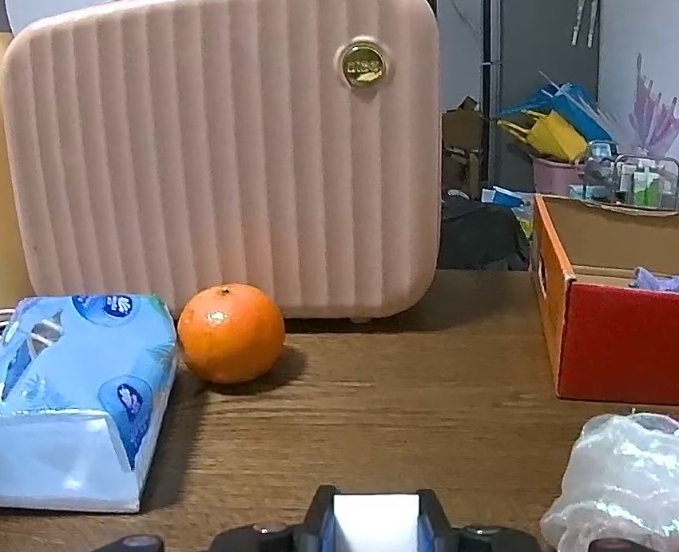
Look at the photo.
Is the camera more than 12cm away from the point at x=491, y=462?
Yes.
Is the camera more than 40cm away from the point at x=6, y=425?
No.
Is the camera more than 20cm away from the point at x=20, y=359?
Yes.
